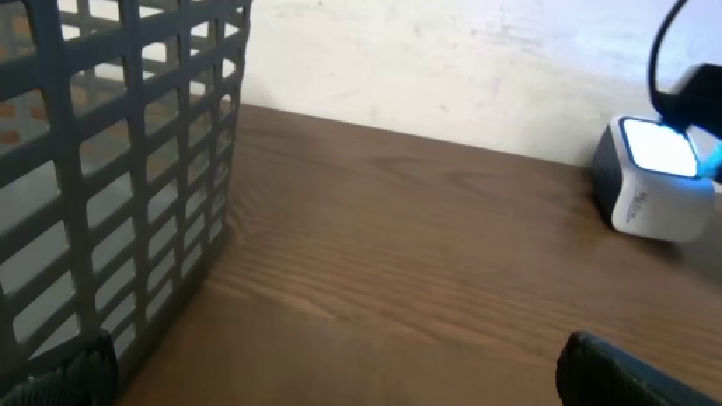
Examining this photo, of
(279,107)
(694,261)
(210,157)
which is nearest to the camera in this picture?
(210,157)

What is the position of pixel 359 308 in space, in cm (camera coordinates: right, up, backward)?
(-0.2, -7.7, -33.4)

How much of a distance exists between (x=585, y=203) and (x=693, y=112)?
0.159 metres

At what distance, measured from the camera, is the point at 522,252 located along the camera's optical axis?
42.3 centimetres

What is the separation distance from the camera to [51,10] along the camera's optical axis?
0.371 ft

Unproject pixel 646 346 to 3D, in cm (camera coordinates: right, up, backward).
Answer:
(21.0, -10.6, -34.7)

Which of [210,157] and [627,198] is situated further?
[627,198]

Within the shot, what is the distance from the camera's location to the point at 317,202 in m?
0.441

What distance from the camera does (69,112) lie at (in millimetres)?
129

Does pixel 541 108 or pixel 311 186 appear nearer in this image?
pixel 311 186

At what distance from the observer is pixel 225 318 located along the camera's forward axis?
1.006 ft

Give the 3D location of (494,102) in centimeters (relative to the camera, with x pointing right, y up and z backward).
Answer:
(16.6, 12.6, -58.0)

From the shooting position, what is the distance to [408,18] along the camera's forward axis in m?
0.544

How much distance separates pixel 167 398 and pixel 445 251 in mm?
250

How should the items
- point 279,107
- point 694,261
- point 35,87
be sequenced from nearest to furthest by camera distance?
point 35,87 < point 694,261 < point 279,107

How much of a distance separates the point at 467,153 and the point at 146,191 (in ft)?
1.504

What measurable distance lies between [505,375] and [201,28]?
0.917 feet

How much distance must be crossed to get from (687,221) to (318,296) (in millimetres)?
374

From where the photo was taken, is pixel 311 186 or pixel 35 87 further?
pixel 311 186

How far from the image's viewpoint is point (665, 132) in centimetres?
50.0

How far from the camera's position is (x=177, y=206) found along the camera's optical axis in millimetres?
227

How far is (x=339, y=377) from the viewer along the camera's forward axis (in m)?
0.283

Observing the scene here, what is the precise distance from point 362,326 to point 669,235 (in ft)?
1.134
